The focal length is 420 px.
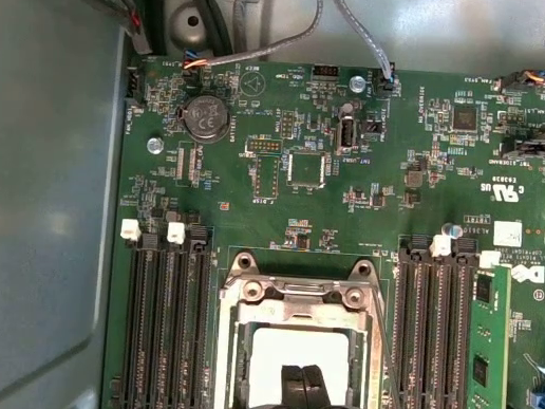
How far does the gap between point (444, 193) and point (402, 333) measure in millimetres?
68

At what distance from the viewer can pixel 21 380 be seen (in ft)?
0.444

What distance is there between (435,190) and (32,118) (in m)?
0.168

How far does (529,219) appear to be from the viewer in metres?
0.195

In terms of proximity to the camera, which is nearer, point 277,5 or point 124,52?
point 124,52

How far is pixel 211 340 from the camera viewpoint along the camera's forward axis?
19.3 cm

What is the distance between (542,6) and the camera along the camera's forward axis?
21.5 centimetres

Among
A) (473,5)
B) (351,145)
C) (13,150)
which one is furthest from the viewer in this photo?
(473,5)

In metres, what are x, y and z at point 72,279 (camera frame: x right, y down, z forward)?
(-0.080, 0.030, 0.166)

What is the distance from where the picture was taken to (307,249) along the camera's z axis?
19.6cm

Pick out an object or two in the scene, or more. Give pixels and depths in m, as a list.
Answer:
- green motherboard (250, 211): 0.198 m

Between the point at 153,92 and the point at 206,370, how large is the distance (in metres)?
0.134

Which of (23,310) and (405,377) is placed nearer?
(23,310)

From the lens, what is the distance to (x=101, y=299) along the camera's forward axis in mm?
193

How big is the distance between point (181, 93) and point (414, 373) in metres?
0.171

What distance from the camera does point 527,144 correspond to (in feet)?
0.616

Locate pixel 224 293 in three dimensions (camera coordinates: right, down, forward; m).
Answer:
(-0.022, 0.040, 0.190)

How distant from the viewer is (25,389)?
138 millimetres
